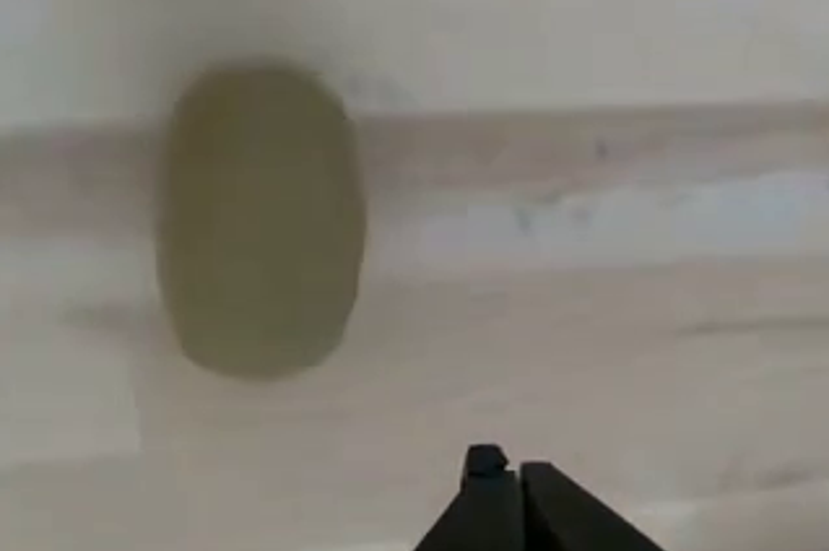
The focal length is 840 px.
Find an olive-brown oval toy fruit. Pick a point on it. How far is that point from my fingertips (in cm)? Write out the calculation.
Where the fingertips would meet: pixel (511, 491), depth ≈ 11.0 cm
Olive-brown oval toy fruit: pixel (261, 183), depth ≈ 21.6 cm
Forward = object depth − fingertip depth = 21.6 − 11.0 = 10.6 cm
Right of the fingertips ≈ -5.4 cm
Down from the fingertips ≈ -6.0 cm
Total distance = √(forward² + right² + down²) = √(10.6² + (-5.4)² + (-6.0)²) = 13.3 cm
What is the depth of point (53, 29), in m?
0.190
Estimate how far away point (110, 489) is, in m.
0.250
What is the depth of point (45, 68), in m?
0.193
